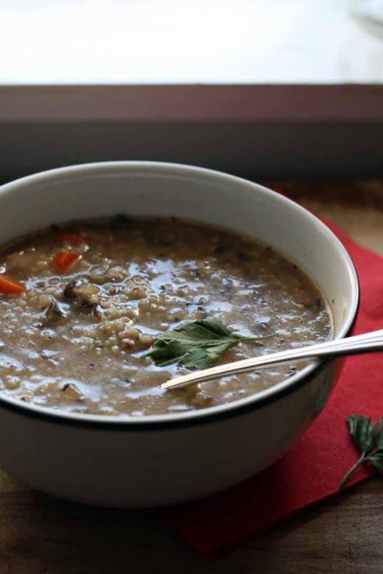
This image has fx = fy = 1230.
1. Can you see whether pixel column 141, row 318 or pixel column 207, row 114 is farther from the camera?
Comparing how far pixel column 141, row 318 and pixel column 207, row 114 are from the camera, the farther is pixel column 207, row 114.
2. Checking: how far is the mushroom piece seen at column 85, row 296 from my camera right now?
By my estimate, the mushroom piece seen at column 85, row 296 is 47.7 cm from the camera.
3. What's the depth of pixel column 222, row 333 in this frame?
Pixel column 222, row 333 is at a depth of 45.3 cm.
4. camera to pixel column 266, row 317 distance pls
The camera's distance to pixel column 266, row 317 comes out to 47.4 cm.
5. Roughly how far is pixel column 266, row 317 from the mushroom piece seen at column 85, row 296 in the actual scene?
Pixel column 266, row 317 and the mushroom piece seen at column 85, row 296 sit about 7.1 cm from each other.
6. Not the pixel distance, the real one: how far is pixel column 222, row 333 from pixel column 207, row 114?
The real-world distance between pixel column 222, row 333 and pixel column 207, row 114 is approximately 18.6 cm.
